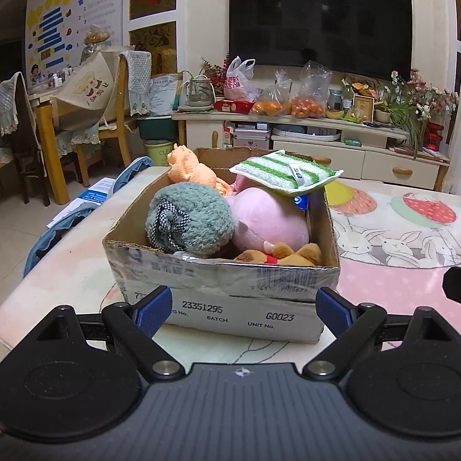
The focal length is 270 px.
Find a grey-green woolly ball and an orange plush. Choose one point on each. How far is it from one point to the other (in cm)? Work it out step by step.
Grey-green woolly ball: at (196, 224), depth ~ 20.2 cm
Orange plush: at (186, 168), depth ~ 27.6 cm
Difference across the image ~ 7.1 cm
Depth difference = 27.6 - 20.2 = 7.4 cm
Straight-line distance = sqrt(difference across the image**2 + depth difference**2) = sqrt(7.1**2 + 7.4**2) = 10.3 cm
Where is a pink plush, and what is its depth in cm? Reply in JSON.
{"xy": [264, 216], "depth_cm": 22.2}
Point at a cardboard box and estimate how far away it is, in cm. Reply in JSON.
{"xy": [218, 295], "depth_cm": 17.2}
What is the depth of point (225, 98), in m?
1.224
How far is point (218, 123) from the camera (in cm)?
124.1
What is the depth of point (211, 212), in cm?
20.7
